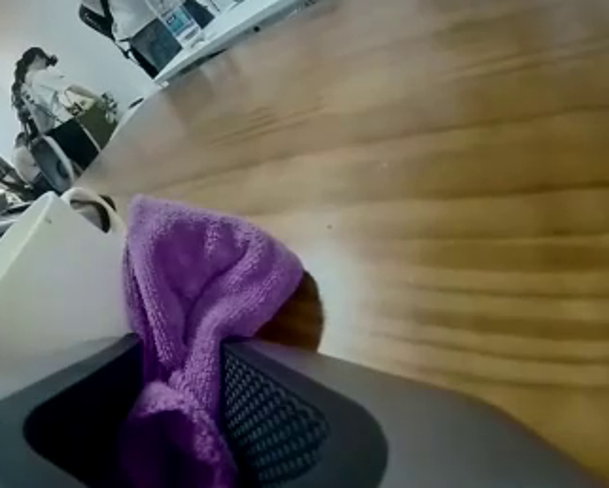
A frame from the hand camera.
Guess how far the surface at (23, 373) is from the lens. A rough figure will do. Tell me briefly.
About 2 inches.
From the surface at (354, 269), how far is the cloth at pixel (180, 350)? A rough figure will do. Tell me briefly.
Looks like 3 inches.
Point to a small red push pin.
I don't see a small red push pin.
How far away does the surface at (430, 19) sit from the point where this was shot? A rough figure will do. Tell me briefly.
Roughly 8 inches from the viewpoint.
